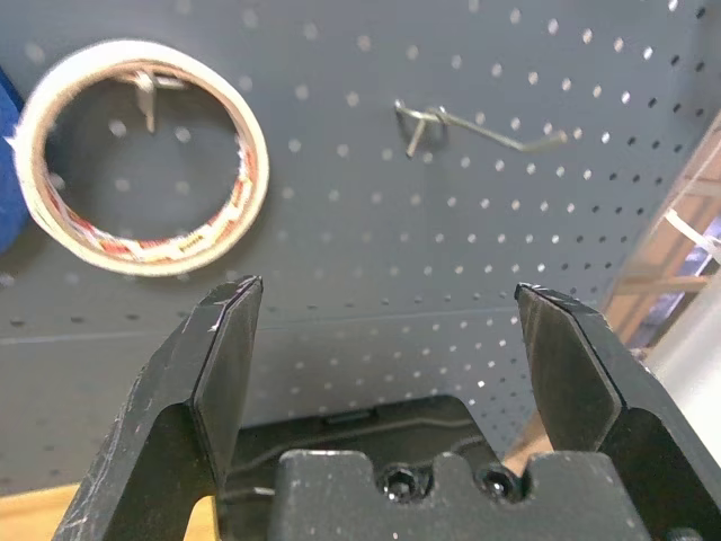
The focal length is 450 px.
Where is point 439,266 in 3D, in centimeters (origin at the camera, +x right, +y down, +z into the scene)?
(5.7, 0.0, 29.7)

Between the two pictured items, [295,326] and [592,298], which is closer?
[295,326]

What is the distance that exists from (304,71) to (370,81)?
33mm

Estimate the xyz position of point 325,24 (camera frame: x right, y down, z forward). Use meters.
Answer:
(-0.012, -0.106, 0.197)

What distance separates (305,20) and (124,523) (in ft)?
0.636

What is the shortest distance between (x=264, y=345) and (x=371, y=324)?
72 millimetres

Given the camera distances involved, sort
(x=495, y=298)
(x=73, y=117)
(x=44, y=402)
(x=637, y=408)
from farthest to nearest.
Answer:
(x=495, y=298)
(x=44, y=402)
(x=73, y=117)
(x=637, y=408)

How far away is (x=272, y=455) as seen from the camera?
29.5 centimetres

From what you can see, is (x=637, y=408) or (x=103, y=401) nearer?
(x=637, y=408)

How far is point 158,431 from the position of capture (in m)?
0.072

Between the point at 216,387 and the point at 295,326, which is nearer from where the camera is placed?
the point at 216,387

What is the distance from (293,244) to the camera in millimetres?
248

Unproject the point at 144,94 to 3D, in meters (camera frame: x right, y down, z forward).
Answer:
(-0.081, -0.067, 0.174)

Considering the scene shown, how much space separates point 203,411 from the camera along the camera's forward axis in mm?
79

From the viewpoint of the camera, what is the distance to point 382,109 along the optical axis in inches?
8.91

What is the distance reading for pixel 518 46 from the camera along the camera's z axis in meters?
0.235

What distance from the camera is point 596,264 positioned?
1.176 ft

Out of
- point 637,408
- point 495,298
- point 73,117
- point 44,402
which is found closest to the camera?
point 637,408

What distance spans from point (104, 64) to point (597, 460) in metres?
0.184

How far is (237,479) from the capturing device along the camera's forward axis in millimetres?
276

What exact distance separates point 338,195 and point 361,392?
163 millimetres

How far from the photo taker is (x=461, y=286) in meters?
0.315

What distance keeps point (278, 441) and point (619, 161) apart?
0.302 metres
